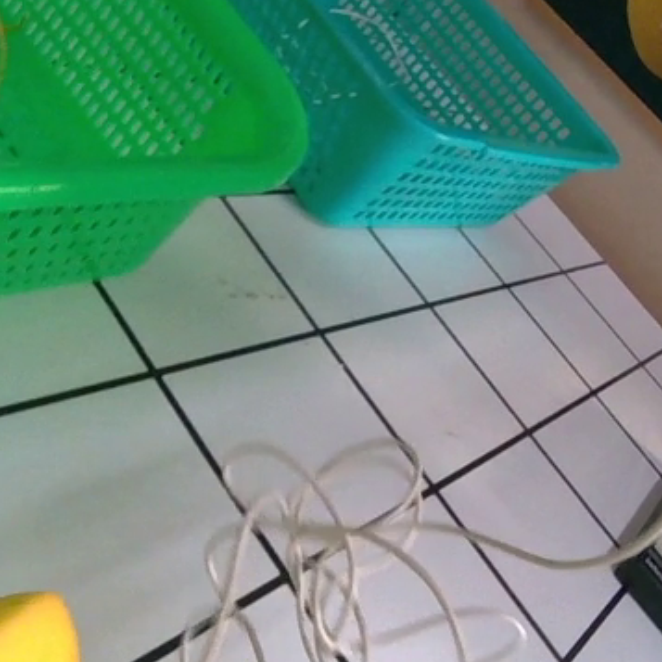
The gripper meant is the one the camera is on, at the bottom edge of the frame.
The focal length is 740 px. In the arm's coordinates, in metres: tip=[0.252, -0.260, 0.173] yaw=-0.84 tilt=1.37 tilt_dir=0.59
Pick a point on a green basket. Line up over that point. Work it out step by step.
Green basket: at (143, 106)
Where the gripper would land: below the image
Gap right in the image ≈ -0.086 m
Gap up in the image ≈ 0.283 m
Image right, in the arm's axes = (cos(yaw), sin(yaw)) = (cos(-0.84), sin(-0.84)) = (0.667, -0.745)
Image up, in the arm's axes = (-sin(yaw), cos(yaw)) = (0.745, 0.667)
Move = gap right × image right + gap up × image up = -0.086 × (0.667, -0.745) + 0.283 × (0.745, 0.667) = (0.153, 0.253) m
Goal = tip + move = (0.252, -0.260) + (0.153, 0.253) = (0.405, -0.007) m
Distance to move = √(0.153² + 0.253²) = 0.296 m
Already lined up (within 0.02 m)? 0.296 ≥ 0.02, so no
